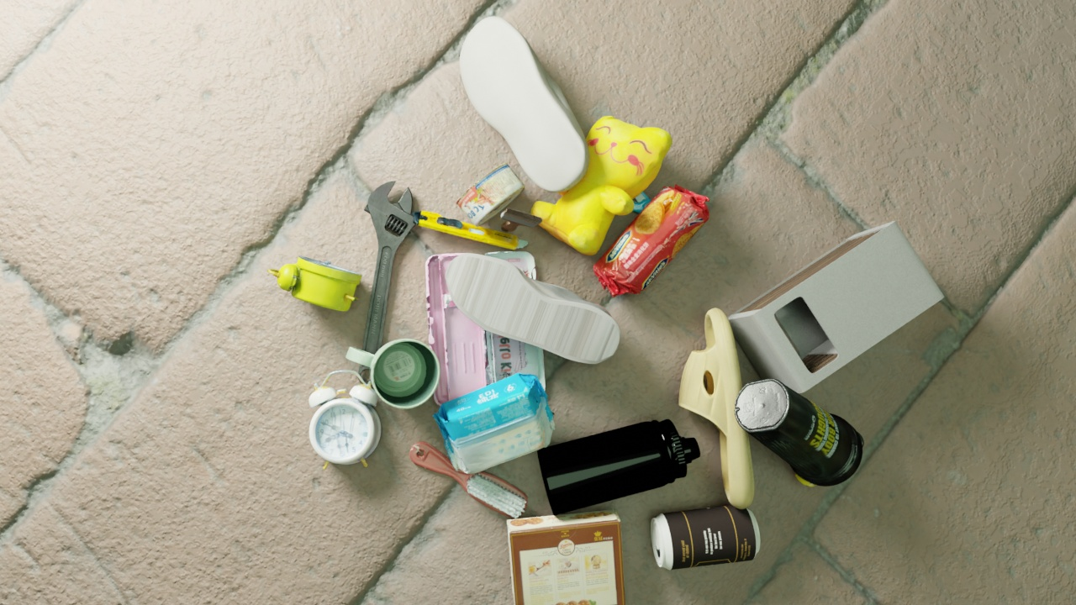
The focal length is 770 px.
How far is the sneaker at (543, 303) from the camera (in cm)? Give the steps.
Edge pixels: (445, 269), (615, 352)
True size across the view ≈ 24.4 cm
Size in the image = √((615 - 445)² + (352 - 269)²) = 189 px
Depth = focal length × true size / size in the image = 770 × 24.4 / 189 = 99.4 cm
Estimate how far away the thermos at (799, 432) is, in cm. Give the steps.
Edge pixels: (747, 383), (850, 477)
True size across the view ≈ 17.6 cm
Size in the image = √((850 - 747)² + (477 - 383)²) = 139 px
Depth = focal length × true size / size in the image = 770 × 17.6 / 139 = 97.5 cm
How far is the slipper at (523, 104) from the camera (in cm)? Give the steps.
Edge pixels: (469, 31), (575, 184)
True size across the view ≈ 24.8 cm
Size in the image = √((575 - 469)² + (184 - 31)²) = 186 px
Depth = focal length × true size / size in the image = 770 × 24.8 / 186 = 102.7 cm
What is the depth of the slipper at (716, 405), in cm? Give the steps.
Edge pixels: (712, 308), (738, 508)
True size across the view ≈ 26.2 cm
Size in the image = √((738 - 712)² + (508 - 308)²) = 202 px
Depth = focal length × true size / size in the image = 770 × 26.2 / 202 = 99.9 cm
